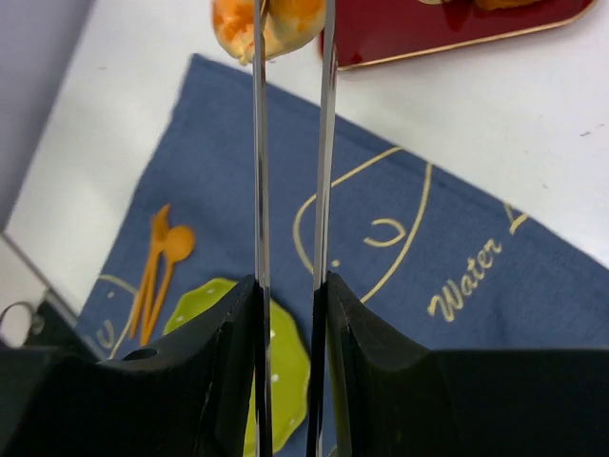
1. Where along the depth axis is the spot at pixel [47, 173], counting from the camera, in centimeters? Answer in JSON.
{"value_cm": 58.0}
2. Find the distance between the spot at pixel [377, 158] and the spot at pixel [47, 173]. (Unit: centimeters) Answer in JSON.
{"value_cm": 52.0}
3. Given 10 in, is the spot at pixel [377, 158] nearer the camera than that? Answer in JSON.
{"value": false}
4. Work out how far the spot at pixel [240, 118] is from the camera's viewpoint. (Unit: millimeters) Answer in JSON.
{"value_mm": 428}
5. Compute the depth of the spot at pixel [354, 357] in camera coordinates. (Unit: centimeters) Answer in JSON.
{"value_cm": 6.9}
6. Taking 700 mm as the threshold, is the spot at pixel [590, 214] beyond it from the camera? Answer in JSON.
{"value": false}
